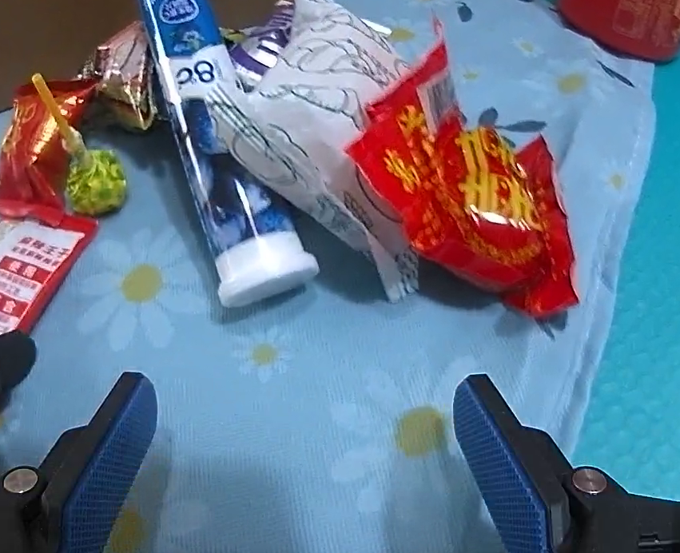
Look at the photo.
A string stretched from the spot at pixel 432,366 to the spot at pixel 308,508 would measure 5.8 cm.
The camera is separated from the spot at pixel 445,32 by 26.6 cm.
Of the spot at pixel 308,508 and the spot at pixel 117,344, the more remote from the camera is the spot at pixel 117,344.
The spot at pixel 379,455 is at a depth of 13.6 cm.
